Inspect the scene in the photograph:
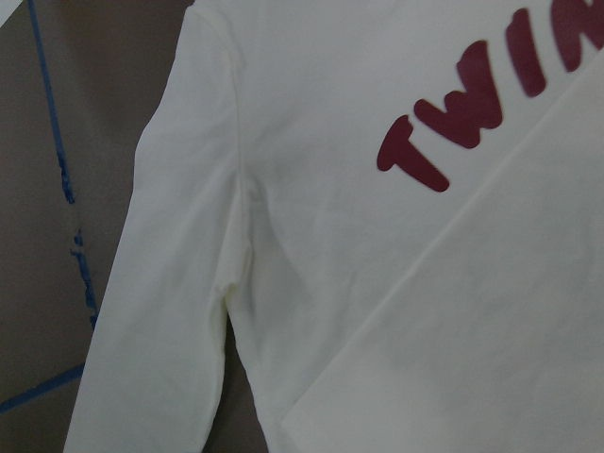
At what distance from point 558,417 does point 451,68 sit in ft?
0.605

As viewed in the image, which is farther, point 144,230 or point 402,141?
point 144,230

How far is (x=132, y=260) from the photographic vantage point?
1.168 feet

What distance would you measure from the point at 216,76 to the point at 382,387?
24.5 centimetres

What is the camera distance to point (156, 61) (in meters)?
0.363

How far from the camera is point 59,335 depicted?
15.48 inches

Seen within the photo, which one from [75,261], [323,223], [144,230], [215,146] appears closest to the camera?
[323,223]

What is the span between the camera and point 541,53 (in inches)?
8.63

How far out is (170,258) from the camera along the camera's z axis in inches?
13.20

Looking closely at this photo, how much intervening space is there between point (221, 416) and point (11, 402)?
26.1 cm

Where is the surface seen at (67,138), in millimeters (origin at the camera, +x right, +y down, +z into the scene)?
(-224, -83, 415)

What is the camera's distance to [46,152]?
43.0 cm

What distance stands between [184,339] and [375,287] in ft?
0.499

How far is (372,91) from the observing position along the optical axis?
0.865ft

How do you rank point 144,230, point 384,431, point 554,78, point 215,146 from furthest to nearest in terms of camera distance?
point 144,230, point 215,146, point 384,431, point 554,78

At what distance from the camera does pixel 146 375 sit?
0.336m

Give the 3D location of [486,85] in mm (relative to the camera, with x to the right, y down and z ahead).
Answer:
(97, -74, 231)

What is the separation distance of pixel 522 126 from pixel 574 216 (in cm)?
5.1

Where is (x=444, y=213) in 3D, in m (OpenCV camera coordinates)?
(0.076, -0.006, 0.237)

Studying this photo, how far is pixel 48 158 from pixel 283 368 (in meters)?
0.322

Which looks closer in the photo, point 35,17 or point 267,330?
point 267,330

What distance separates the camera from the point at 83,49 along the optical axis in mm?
415

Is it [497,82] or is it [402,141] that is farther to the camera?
[402,141]
